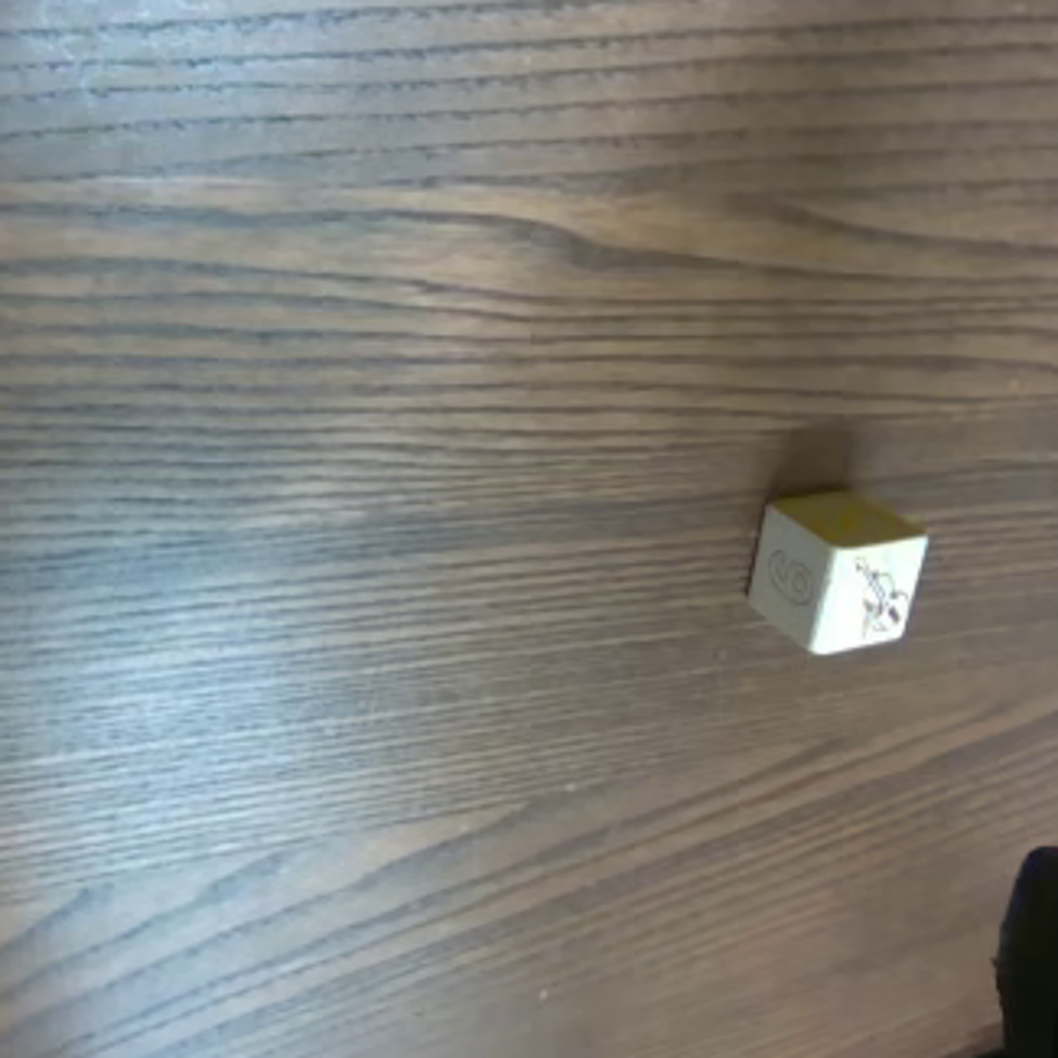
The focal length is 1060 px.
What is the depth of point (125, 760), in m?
0.241
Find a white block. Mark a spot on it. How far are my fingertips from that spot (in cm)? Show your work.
Where the fingertips would meet: at (419, 904), depth ≈ 9.5 cm
White block: at (841, 548), depth ≈ 25.5 cm
Ahead = object depth - fingertip depth = 25.5 - 9.5 = 16.0 cm
Right of the fingertips ≈ 10.0 cm
Down from the fingertips ≈ -2.9 cm
Distance = sqrt(ahead^2 + right^2 + down^2) = sqrt(16.0^2 + 10.0^2 + (-2.9)^2) = 19.1 cm
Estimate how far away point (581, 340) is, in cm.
23.7
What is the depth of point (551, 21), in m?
0.204
